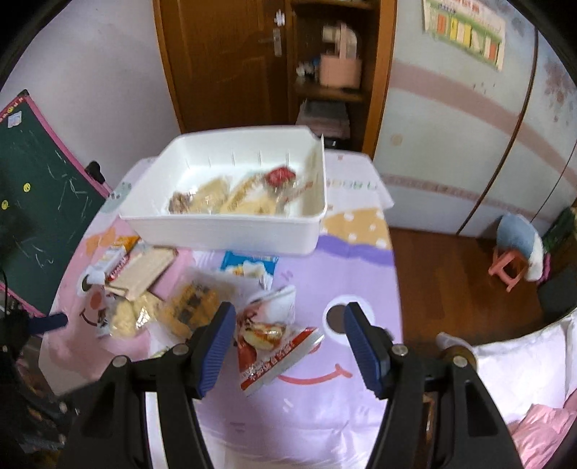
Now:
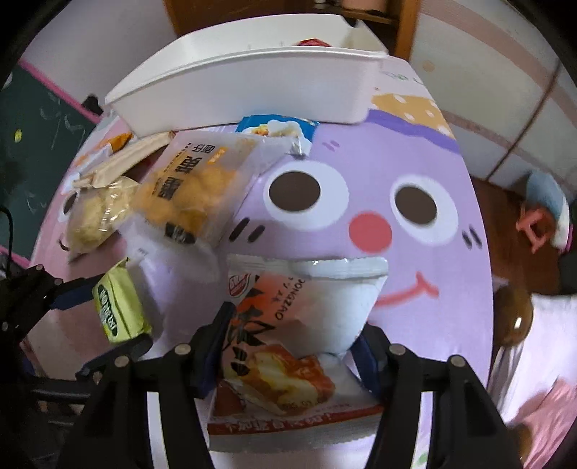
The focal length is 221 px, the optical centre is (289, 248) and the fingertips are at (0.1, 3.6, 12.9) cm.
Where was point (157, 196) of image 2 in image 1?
[177, 320]
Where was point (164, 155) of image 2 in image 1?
[175, 283]
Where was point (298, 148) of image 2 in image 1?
[263, 283]
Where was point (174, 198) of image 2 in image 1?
[189, 324]
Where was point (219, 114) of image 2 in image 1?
[208, 244]
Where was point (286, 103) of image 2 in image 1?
[255, 244]
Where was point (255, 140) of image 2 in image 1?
[235, 283]
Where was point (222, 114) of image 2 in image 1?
[210, 245]
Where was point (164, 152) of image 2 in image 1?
[175, 277]
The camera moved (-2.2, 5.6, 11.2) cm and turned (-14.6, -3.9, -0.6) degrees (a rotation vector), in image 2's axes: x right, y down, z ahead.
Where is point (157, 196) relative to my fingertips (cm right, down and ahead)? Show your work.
Match in image 1: (177, 320)
Lens distortion: too large to triangulate
Estimated depth ~ 13.0 cm
Right of the camera ~ -9.1 cm
Down from the camera ~ -3.6 cm
Offset = (right, down, depth) - fingertips = (-9.1, -3.6, 13.0) - (0.1, 3.6, 12.9) = (-9.2, -7.2, 0.1) cm
Would closing now pinch that exact spot? no
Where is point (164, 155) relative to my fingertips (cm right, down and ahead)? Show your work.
Match in image 1: (175, 283)
Lens distortion: too large to triangulate
Estimated depth ~ 14.7 cm
Right of the camera ~ -10.2 cm
Down from the camera ~ -7.6 cm
Offset = (right, down, depth) - fingertips = (-10.2, -7.6, 14.7) - (0.1, 3.6, 12.9) = (-10.3, -11.2, 1.8) cm
Would closing now pinch that exact spot? no
